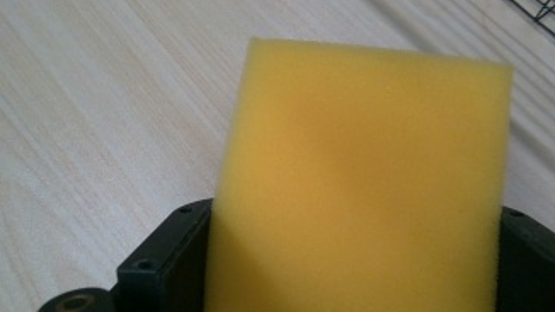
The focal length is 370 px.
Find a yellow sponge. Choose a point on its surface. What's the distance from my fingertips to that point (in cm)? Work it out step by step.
Where the fingertips would meet: pixel (336, 215), depth ≈ 11.2 cm
Yellow sponge: pixel (354, 246), depth ≈ 8.5 cm
Ahead = object depth − fingertip depth = 8.5 − 11.2 = -2.7 cm
Right of the fingertips ≈ 0.2 cm
Down from the fingertips ≈ 0.5 cm
Straight-line distance = √(ahead² + right² + down²) = √((-2.7)² + 0.2² + 0.5²) = 2.8 cm
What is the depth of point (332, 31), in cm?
14.1
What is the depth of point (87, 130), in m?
0.141
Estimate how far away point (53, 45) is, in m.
0.151
